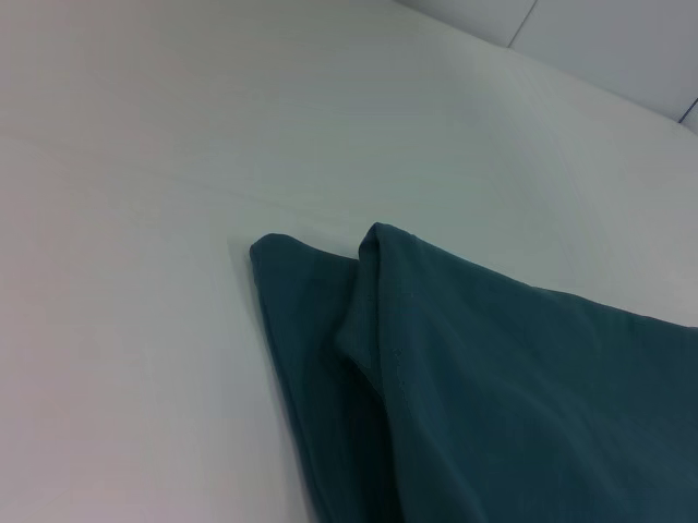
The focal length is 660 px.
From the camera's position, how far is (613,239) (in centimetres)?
56.6

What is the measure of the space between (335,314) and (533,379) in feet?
0.374

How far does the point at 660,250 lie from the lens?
598 millimetres

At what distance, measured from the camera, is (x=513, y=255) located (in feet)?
1.489

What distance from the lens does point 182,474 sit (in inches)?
8.56

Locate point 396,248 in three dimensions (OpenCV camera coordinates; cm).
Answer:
(3.2, -1.0, 38.7)

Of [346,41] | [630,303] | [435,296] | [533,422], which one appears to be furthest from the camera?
[346,41]

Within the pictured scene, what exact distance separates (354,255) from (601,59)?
2.733 feet

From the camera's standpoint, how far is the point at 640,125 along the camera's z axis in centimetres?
98.0

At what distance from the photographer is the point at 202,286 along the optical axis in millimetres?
291

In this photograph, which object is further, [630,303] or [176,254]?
[630,303]

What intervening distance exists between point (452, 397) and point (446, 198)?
20.6cm

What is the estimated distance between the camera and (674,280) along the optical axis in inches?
21.81

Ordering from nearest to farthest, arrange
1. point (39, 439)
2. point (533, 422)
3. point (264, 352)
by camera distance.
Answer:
point (39, 439)
point (264, 352)
point (533, 422)

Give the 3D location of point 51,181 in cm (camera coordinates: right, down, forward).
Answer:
(-13.1, -3.8, 30.2)

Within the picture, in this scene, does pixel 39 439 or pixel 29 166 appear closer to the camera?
pixel 39 439

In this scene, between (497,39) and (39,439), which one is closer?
(39,439)

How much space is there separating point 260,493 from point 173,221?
0.145 meters

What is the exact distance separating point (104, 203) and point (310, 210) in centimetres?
11.8

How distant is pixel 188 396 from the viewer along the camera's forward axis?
0.243m

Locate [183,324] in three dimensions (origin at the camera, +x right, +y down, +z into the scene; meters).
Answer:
(-0.064, 0.024, 0.269)

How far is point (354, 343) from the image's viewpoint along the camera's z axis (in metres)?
0.296

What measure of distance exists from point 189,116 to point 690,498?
342mm
